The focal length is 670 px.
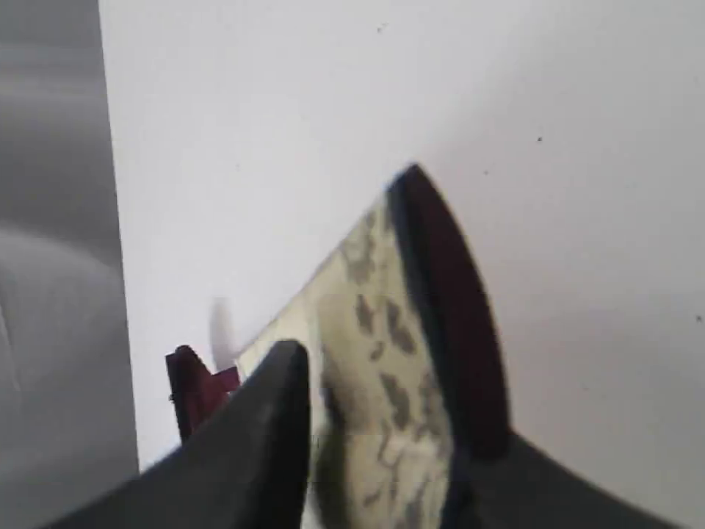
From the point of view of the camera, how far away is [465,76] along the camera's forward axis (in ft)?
0.55

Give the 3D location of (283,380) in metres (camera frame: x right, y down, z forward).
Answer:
(-0.010, 0.017, 0.099)

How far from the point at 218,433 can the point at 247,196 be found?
0.711 ft

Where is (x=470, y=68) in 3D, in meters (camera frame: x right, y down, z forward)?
(0.030, -0.049, 0.167)

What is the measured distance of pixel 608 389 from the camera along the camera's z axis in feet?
0.53

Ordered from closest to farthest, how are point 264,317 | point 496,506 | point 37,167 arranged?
point 496,506
point 264,317
point 37,167

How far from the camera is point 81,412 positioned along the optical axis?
5.343 ft

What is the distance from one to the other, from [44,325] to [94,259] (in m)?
0.18

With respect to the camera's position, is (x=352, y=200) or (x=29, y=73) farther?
(x=29, y=73)

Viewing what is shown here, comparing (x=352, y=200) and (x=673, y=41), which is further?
(x=352, y=200)

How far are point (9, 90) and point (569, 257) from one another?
1114 mm

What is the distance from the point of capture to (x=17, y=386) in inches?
57.83

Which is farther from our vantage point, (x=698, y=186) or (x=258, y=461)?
(x=698, y=186)

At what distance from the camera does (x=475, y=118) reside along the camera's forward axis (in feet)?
0.56

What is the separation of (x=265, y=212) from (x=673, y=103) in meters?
0.18

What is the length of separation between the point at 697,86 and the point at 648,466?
8.6 centimetres

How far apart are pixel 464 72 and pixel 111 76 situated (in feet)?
0.97

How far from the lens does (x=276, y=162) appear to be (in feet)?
0.86

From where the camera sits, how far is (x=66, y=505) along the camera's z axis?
5.911 ft

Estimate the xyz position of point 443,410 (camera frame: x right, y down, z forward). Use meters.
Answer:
(0.012, 0.019, 0.089)

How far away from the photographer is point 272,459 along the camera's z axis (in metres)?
0.08

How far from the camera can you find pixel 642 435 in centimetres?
15.6

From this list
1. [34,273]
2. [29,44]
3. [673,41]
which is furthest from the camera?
[34,273]
